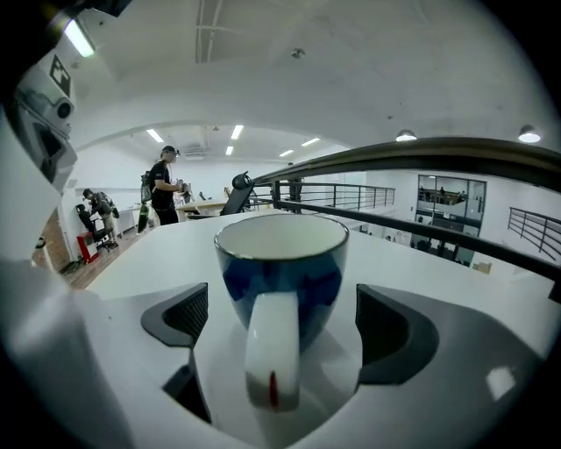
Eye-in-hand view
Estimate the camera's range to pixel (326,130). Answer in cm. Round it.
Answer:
Approximately 272 centimeters.
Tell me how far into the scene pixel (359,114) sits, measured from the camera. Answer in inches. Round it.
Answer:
Approximately 102 inches.
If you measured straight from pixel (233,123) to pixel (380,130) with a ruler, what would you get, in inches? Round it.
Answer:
Approximately 167 inches.
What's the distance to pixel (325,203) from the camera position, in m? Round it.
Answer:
Approximately 3.96 meters.
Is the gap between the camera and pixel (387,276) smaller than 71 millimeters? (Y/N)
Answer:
N.
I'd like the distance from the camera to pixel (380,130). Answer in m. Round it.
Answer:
Approximately 3.02 meters.
